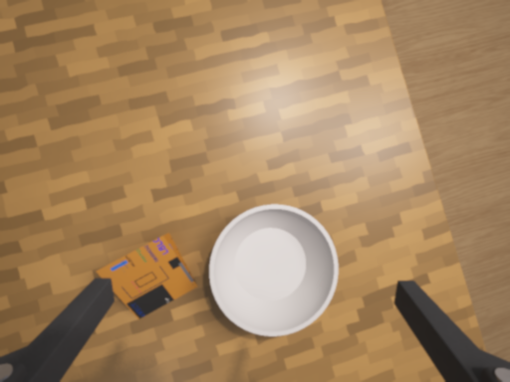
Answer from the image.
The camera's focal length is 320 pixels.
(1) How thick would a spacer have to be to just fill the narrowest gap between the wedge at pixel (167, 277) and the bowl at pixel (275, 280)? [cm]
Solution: 2.9
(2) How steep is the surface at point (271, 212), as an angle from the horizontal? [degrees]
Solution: 57
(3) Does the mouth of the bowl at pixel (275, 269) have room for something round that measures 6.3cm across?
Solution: yep
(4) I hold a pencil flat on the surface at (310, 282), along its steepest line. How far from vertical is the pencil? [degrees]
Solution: 42
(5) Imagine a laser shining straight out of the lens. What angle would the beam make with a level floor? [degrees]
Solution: 83
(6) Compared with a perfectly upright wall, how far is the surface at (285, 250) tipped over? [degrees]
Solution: 90
